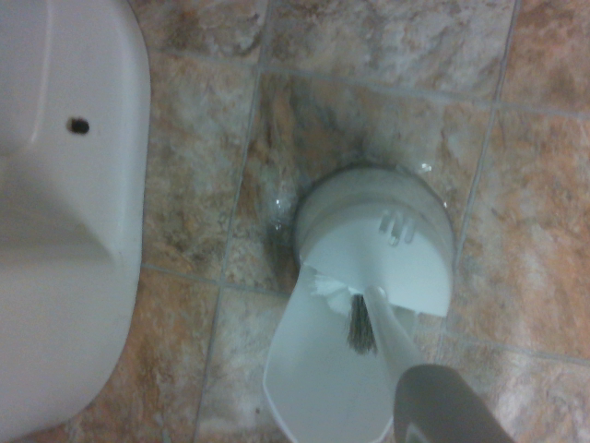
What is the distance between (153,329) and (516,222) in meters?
0.26

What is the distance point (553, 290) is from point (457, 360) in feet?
0.25

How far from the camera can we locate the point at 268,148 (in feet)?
1.22

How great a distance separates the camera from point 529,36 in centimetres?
34.0

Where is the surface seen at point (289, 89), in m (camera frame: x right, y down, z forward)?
(-0.003, -0.086, 0.364)

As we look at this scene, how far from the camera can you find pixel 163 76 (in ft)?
1.23

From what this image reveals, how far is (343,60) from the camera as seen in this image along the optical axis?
35.7 cm

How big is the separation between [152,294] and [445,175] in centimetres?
21.6

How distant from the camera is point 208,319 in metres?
0.39

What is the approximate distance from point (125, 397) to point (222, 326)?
91mm

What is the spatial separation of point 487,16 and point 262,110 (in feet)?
0.49

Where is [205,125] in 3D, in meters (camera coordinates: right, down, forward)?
(-0.059, -0.064, 0.374)

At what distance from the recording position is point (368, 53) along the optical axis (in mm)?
355

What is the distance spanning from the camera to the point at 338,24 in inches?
14.00

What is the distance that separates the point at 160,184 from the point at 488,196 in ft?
0.71

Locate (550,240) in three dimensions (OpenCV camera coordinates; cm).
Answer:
(16.1, 1.2, 35.5)

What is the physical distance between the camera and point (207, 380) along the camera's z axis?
39.9 cm

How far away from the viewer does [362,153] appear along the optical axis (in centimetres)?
36.3
